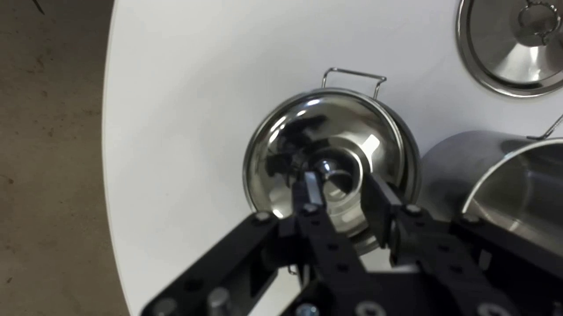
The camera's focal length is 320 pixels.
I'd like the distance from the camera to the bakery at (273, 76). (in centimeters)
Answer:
bakery not visible
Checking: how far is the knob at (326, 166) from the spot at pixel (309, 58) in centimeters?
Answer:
about 8.0 cm
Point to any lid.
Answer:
(327, 130)
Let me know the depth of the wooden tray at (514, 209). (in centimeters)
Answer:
no wooden tray in this image
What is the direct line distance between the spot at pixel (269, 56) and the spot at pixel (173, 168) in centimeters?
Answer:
about 10.3 cm
